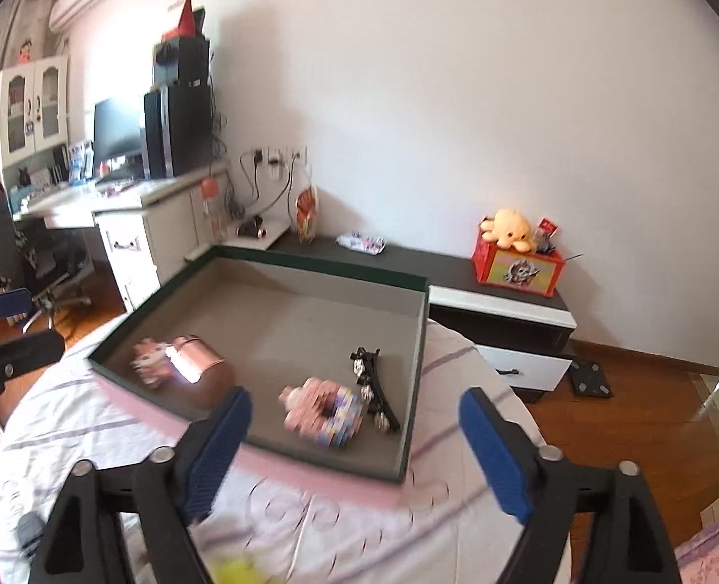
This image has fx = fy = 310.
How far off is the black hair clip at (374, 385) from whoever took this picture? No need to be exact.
261 mm
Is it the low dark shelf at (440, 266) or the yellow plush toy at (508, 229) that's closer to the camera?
The yellow plush toy
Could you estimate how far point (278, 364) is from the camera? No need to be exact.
289 mm
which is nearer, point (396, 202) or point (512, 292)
Point (512, 292)
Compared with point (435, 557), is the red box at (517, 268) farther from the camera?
Yes
